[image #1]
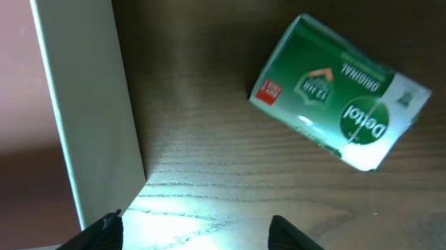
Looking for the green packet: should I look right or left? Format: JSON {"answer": "right"}
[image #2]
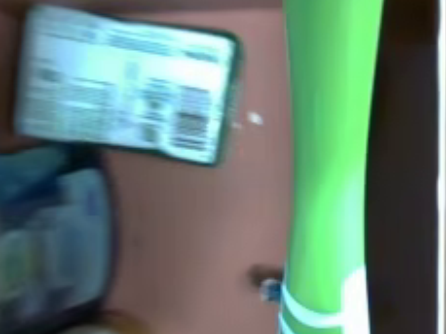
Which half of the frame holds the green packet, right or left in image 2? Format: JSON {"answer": "left"}
